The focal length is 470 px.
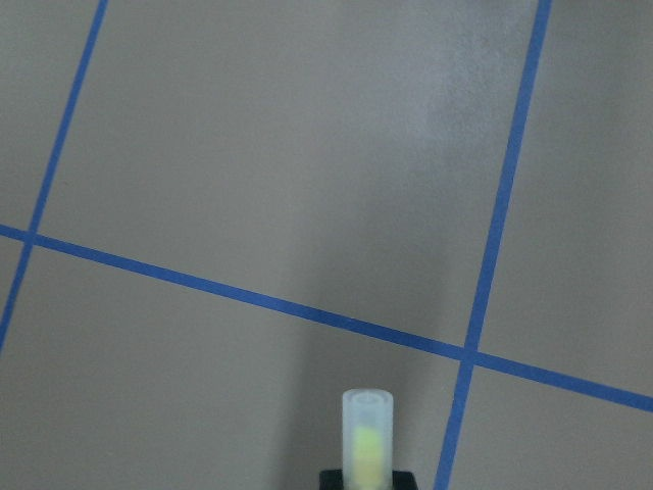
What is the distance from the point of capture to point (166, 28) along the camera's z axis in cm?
44.7

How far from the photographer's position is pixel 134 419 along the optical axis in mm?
404

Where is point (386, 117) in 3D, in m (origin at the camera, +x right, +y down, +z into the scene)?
(0.050, -0.105, 0.396)

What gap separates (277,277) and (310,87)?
0.168 m

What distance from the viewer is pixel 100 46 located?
0.458 metres

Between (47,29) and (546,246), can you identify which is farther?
(47,29)

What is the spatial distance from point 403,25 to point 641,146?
212 millimetres

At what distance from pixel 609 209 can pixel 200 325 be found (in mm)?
339

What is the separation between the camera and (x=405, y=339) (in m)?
0.371

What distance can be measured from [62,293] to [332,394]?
263 millimetres

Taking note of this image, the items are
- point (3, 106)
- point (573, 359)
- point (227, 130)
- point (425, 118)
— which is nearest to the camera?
point (573, 359)

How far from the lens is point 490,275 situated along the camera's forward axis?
1.197ft

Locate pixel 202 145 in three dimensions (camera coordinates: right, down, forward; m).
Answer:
(-0.112, -0.088, 0.425)

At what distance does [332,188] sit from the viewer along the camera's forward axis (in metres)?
0.397

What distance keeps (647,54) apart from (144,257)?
0.445 m

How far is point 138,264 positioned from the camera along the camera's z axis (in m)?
0.421

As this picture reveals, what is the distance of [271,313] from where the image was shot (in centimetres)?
39.3

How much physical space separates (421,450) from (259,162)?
0.882 feet

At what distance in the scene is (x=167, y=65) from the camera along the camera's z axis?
1.448 feet

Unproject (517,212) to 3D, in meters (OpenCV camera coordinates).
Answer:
(0.149, -0.024, 0.367)

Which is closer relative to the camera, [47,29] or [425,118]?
[425,118]

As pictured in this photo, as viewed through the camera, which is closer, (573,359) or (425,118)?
(573,359)

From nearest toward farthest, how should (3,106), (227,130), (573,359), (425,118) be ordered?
(573,359), (425,118), (227,130), (3,106)
